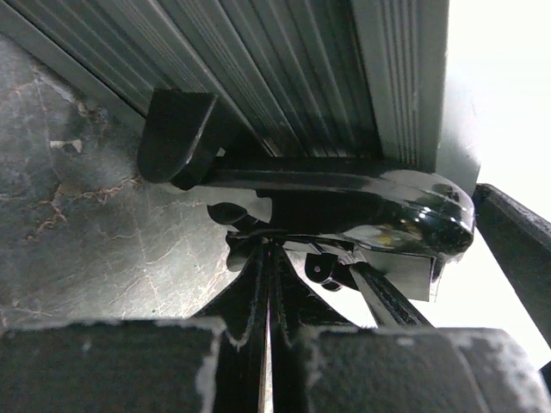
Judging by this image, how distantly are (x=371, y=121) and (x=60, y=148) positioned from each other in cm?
7.9

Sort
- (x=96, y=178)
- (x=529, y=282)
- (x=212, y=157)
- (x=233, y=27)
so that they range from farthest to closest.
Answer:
1. (x=529, y=282)
2. (x=96, y=178)
3. (x=212, y=157)
4. (x=233, y=27)

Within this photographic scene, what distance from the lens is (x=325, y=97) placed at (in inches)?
2.49

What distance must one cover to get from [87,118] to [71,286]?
48 millimetres

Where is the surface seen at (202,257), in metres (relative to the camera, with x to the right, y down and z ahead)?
(-0.032, 0.022, 0.163)

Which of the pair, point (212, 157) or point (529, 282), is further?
point (529, 282)

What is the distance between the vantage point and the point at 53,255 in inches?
3.89

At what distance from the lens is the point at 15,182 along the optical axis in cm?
8.8

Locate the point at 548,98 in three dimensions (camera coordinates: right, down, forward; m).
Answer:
(0.424, -0.168, 0.574)

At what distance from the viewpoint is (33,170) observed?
3.58 inches

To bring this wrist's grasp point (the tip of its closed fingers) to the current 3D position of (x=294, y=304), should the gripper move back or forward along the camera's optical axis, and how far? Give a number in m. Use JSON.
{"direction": "back", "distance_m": 0.062}

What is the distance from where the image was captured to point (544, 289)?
0.13 meters

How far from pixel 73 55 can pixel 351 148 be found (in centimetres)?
5.8

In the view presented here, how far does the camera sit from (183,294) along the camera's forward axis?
154 mm

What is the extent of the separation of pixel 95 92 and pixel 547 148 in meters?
0.69

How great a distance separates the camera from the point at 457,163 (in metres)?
0.08

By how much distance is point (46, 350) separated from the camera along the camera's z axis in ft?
0.10

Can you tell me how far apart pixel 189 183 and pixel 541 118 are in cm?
68.4

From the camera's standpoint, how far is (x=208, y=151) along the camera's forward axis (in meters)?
0.07

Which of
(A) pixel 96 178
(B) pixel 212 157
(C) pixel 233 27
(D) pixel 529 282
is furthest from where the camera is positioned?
(D) pixel 529 282

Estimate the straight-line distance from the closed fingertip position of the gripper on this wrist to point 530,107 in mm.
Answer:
621

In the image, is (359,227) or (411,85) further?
(359,227)

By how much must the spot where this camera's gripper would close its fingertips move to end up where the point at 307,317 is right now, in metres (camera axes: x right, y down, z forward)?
(0.009, 0.004, -0.071)

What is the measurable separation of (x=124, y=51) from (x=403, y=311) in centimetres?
10.0

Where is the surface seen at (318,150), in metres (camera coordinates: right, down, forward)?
(0.009, -0.012, 0.081)

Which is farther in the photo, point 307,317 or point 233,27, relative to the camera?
point 307,317

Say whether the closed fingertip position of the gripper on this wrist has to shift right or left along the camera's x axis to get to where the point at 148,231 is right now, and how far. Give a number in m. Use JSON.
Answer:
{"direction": "left", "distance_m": 0.042}
